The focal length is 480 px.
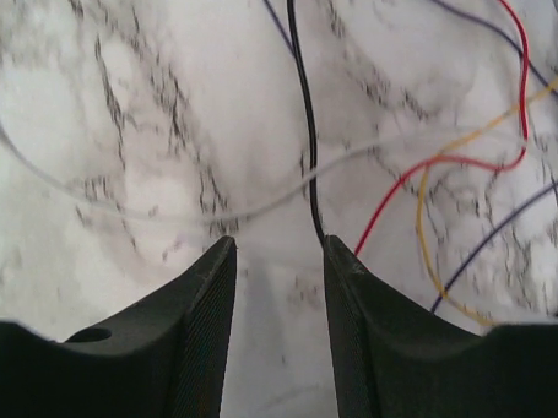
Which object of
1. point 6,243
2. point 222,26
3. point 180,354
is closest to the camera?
point 180,354

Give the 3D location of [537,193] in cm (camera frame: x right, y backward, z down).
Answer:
(12.4, -22.6, -0.8)

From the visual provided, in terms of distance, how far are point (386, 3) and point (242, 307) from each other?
0.143 metres

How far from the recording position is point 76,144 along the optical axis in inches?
6.61

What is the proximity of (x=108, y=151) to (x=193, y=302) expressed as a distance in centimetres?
9.7

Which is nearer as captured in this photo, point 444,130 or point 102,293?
point 102,293

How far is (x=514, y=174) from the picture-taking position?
223 millimetres

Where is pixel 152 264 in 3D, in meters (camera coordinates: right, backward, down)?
(-0.045, -0.174, 0.020)

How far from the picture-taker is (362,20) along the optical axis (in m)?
0.202

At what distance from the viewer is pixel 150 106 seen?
0.175 meters

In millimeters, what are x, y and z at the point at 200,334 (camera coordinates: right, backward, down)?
(-13, -84, 21)

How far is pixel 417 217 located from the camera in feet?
0.677

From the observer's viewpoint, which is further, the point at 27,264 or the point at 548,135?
the point at 548,135

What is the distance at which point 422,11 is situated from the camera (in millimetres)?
211

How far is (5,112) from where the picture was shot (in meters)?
0.162

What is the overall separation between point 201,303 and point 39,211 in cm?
9.8

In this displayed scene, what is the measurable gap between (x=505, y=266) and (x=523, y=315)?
0.97 inches

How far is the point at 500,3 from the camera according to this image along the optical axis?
0.224m

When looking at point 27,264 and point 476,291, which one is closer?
point 27,264

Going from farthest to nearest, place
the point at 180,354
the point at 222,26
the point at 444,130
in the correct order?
1. the point at 444,130
2. the point at 222,26
3. the point at 180,354

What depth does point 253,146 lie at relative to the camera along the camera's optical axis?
186 millimetres

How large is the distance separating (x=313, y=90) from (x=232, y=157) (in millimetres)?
44

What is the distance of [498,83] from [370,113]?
70 mm
